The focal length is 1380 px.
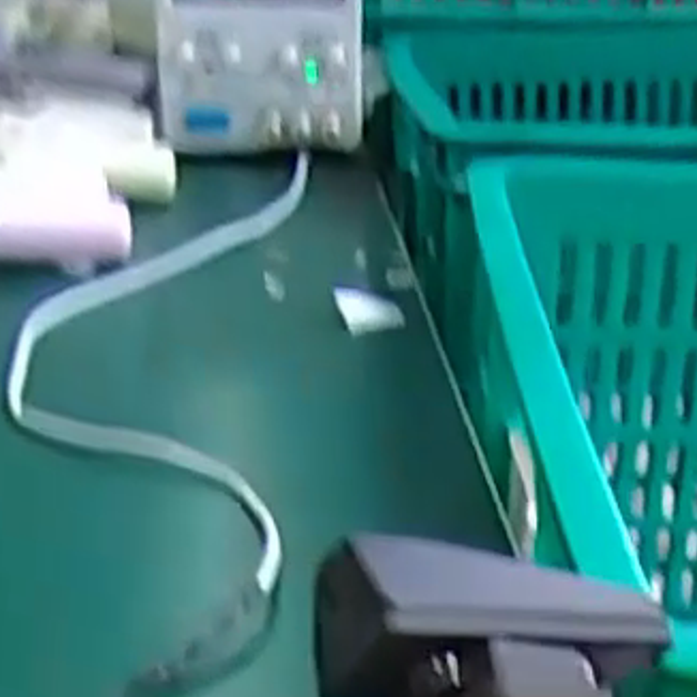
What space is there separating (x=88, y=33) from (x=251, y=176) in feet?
1.446

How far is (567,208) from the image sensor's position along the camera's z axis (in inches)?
29.26

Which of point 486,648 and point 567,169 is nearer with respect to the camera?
point 486,648

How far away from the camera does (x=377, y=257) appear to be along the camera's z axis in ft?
2.394

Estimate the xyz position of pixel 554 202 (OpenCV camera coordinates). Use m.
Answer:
(0.110, -0.077, 0.743)

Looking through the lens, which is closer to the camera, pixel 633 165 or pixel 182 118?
pixel 633 165

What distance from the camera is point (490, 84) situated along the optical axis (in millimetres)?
1217

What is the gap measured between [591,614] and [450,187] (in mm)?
540

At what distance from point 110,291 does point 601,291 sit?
264 millimetres

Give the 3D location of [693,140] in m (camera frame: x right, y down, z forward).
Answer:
(0.190, -0.114, 0.767)

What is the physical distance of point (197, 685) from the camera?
0.409m

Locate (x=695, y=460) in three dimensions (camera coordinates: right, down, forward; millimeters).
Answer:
(206, 66, 810)

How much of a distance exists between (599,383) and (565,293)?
0.060m

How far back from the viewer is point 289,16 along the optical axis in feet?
2.939

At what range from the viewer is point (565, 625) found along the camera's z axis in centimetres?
26.8

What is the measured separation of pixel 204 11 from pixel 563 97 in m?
0.448

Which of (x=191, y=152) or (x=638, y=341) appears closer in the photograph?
(x=638, y=341)

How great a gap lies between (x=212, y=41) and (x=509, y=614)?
0.700m

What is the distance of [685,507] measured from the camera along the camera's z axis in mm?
830

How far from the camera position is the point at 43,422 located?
1.810 ft

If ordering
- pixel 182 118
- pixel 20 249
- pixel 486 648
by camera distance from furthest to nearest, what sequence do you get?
pixel 182 118, pixel 20 249, pixel 486 648

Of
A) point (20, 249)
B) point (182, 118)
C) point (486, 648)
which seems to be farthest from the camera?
point (182, 118)

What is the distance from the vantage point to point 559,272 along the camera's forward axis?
0.748 metres
